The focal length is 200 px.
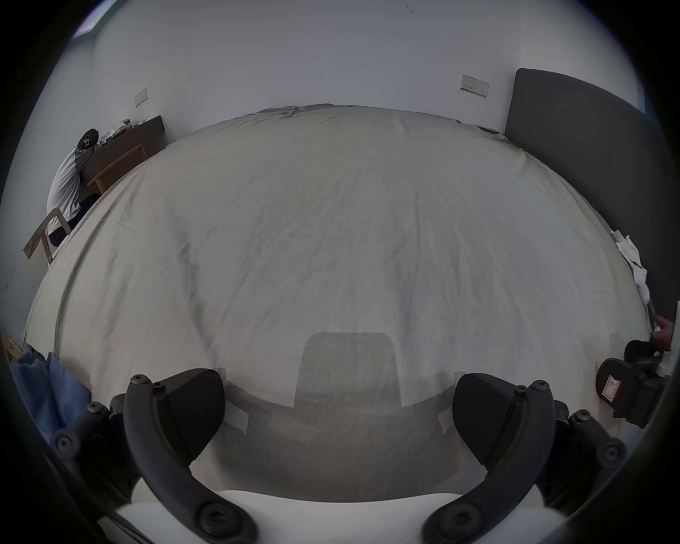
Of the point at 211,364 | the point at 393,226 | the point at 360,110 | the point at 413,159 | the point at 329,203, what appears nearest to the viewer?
the point at 211,364

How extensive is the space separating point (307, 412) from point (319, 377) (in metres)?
0.02

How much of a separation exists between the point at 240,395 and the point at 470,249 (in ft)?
0.60

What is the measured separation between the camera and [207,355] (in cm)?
9.2

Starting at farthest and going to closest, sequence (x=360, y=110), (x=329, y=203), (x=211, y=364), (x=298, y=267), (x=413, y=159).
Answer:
1. (x=360, y=110)
2. (x=413, y=159)
3. (x=329, y=203)
4. (x=298, y=267)
5. (x=211, y=364)

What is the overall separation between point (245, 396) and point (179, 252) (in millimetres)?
141

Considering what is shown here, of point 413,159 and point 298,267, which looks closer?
point 298,267

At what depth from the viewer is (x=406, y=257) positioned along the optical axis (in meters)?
0.14

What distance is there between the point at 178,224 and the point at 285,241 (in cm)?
14.1

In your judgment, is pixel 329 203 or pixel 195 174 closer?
pixel 329 203

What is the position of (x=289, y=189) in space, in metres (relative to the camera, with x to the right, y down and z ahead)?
(-0.054, -0.088, 0.197)

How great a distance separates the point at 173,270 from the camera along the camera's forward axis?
13.1cm

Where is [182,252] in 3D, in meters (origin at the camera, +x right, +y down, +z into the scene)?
(-0.141, -0.018, 0.143)

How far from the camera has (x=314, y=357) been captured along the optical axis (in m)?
0.10

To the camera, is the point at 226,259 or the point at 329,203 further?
the point at 329,203

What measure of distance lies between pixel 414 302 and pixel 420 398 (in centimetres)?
5.4

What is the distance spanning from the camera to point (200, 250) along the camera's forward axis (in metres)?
0.14

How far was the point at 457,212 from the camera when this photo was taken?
17.3 cm

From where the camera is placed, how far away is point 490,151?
0.38 metres

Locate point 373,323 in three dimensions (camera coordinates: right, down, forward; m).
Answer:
(0.018, 0.027, 0.106)

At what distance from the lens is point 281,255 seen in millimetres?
138

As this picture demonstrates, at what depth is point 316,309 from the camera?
0.11m

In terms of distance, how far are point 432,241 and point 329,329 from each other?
0.341 feet
